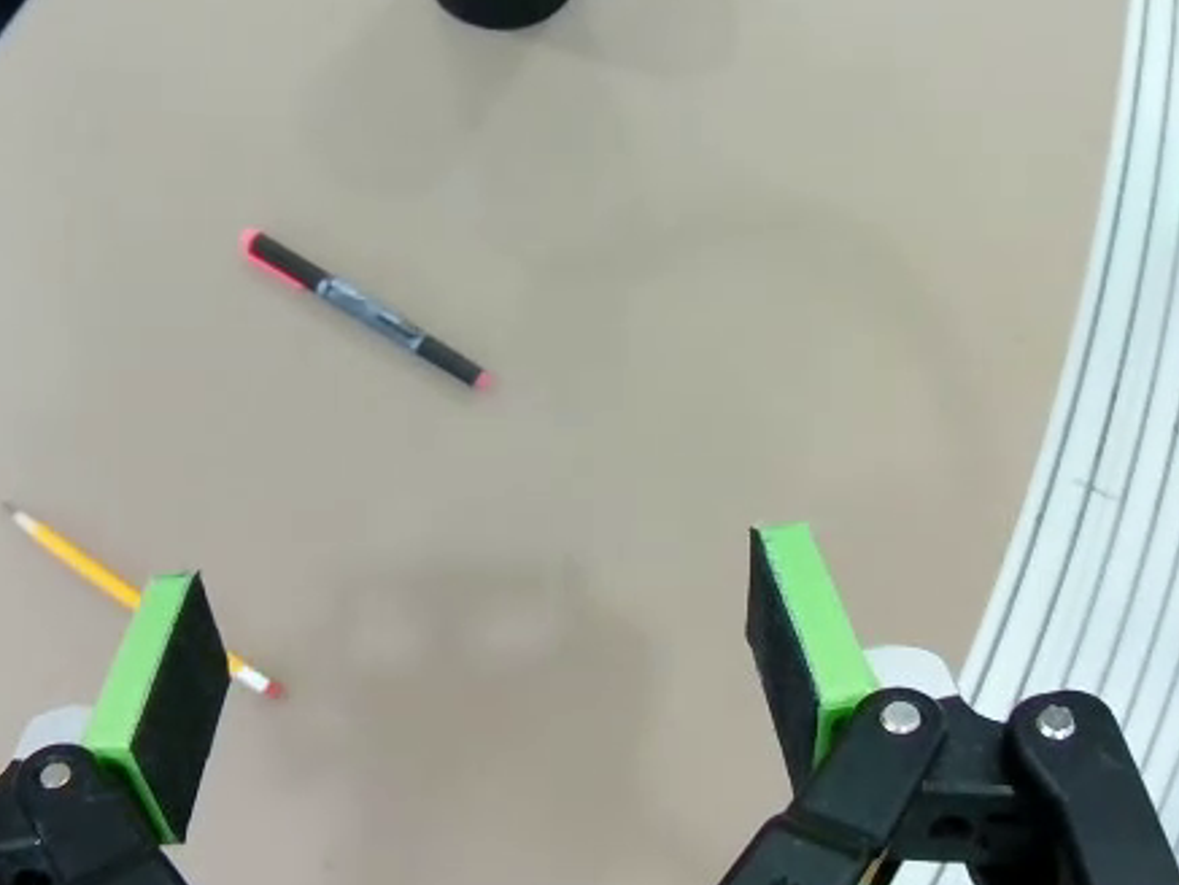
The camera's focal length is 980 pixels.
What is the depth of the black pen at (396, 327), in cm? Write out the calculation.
Actual size ≈ 13.8 cm
Endpoints: (240, 237), (490, 382)
Size in the image = sqrt((490 - 240)^2 + (382 - 237)^2) = 289 px
Depth = focal length * actual size / size in the image = 980 * 13.8 / 289 = 46.8 cm
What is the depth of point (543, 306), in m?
0.456
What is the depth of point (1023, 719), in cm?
9.5
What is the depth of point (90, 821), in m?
0.095
